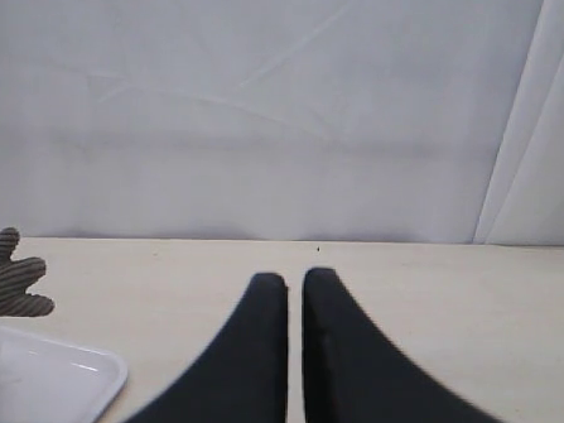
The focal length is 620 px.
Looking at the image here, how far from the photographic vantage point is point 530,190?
0.765 meters

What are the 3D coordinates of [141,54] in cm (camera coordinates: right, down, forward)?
(-14.7, -16.4, 64.2)

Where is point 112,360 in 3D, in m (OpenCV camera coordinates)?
(-0.132, 0.116, 0.495)

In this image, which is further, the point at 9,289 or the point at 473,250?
the point at 473,250

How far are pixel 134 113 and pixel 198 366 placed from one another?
0.617m

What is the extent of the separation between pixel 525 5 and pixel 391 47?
0.151 meters

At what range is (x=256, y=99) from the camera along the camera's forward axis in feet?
2.225

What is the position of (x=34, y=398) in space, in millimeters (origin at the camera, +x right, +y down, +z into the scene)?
(-177, 133, 456)

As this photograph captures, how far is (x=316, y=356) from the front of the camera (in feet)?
0.311

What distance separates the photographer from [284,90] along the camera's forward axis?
67.8 cm

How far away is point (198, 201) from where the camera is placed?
2.367 ft

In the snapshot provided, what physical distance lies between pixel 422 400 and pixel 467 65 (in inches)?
26.51

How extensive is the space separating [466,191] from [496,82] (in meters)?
0.135

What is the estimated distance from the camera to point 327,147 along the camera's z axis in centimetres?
71.3

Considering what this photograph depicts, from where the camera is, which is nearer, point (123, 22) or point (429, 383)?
point (429, 383)

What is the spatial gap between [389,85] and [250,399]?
649mm

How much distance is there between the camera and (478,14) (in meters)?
0.669

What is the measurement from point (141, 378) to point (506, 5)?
527mm

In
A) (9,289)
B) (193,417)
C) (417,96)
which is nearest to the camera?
(193,417)

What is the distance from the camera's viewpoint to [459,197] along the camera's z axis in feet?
2.502

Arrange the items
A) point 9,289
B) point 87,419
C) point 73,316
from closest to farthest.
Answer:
1. point 9,289
2. point 87,419
3. point 73,316

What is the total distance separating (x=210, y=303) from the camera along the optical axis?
1.974 feet

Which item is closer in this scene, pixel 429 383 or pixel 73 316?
pixel 429 383
